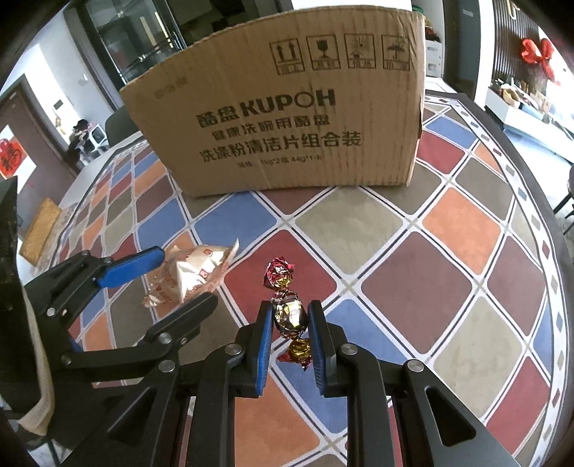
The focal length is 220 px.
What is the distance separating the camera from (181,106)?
127mm

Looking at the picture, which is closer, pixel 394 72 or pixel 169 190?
pixel 394 72

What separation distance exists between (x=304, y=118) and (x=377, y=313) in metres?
0.140

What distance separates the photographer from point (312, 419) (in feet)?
0.351

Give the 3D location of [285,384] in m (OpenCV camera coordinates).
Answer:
(-0.003, 0.088, 0.123)

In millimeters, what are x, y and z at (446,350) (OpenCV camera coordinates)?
(103, 68, 107)

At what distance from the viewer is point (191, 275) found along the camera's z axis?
0.138 meters

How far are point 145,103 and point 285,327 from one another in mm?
192

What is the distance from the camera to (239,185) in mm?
203

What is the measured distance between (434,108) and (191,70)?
0.344m

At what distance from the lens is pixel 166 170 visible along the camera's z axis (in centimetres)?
29.8

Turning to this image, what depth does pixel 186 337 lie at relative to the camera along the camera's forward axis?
0.105m

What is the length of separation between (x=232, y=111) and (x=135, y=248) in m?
0.199

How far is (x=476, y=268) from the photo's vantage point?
4.94 inches

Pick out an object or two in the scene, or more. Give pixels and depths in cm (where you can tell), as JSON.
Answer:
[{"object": "packet", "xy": [195, 270], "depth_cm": 14.1}, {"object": "red-and-gold wrapped candy", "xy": [289, 312], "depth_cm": 10.4}, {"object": "brown KUPOH cardboard box", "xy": [287, 119], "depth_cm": 13.5}, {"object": "red bow", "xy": [530, 55]}, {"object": "woven mat", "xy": [39, 230]}]

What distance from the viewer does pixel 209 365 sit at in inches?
2.53

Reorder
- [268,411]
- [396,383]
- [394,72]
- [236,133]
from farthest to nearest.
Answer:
[236,133] → [268,411] → [394,72] → [396,383]
